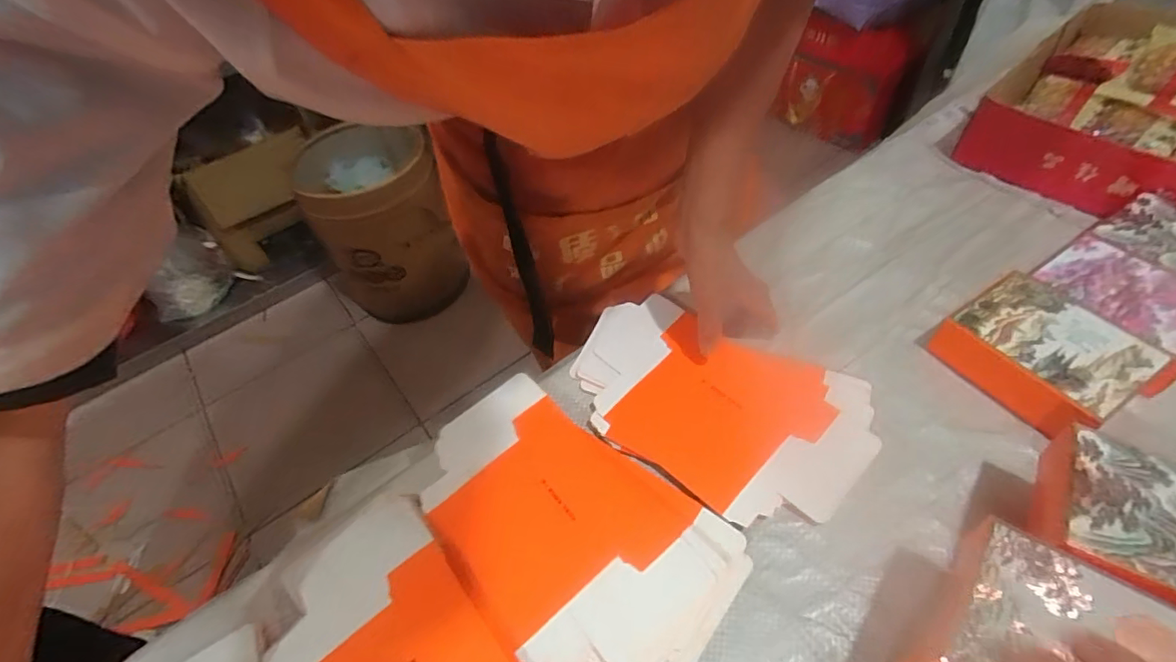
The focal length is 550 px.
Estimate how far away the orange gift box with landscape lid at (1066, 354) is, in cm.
47.6
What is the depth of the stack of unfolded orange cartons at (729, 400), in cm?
49.4
